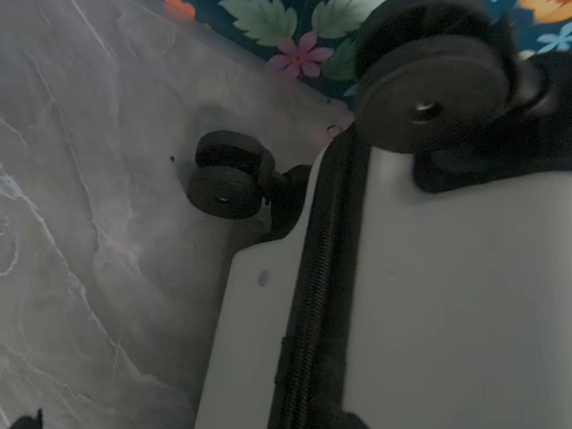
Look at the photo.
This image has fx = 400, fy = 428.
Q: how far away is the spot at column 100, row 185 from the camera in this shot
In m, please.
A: I'd say 0.269 metres.
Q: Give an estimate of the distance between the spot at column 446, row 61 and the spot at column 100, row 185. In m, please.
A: About 0.221 metres.
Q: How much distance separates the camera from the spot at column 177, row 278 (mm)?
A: Maybe 293 millimetres.
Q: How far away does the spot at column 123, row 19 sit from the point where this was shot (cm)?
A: I'd say 32.0 centimetres.
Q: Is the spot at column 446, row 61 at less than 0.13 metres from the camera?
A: Nope
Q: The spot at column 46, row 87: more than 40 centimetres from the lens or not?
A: Nope
